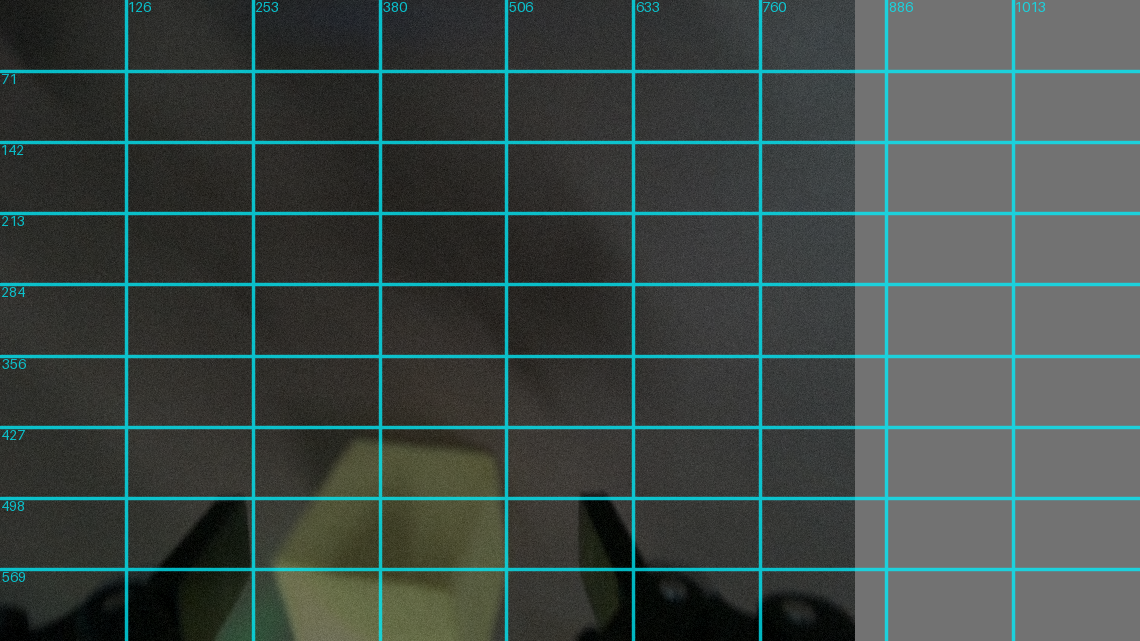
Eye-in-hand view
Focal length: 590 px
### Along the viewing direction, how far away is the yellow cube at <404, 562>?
16.9 cm

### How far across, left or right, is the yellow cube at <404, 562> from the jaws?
Left: 0.3 cm

